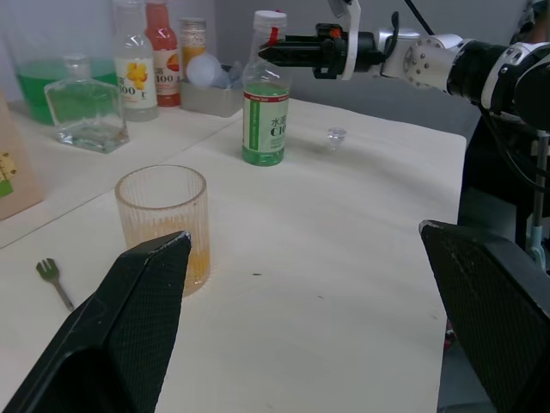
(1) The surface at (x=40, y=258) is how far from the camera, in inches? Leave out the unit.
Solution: 12.5
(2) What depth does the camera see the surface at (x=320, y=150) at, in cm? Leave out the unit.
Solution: 55.4
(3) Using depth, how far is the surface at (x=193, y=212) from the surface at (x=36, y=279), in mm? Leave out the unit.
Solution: 164
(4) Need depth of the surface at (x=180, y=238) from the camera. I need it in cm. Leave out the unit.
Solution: 9.3
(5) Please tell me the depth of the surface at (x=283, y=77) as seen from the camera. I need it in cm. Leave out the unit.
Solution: 45.5
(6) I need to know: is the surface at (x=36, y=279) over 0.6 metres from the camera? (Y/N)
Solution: N
